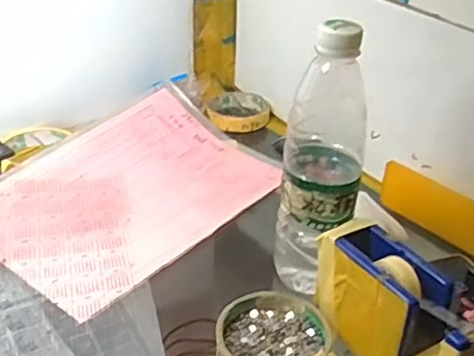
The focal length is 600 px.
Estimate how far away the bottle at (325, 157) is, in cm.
47.4
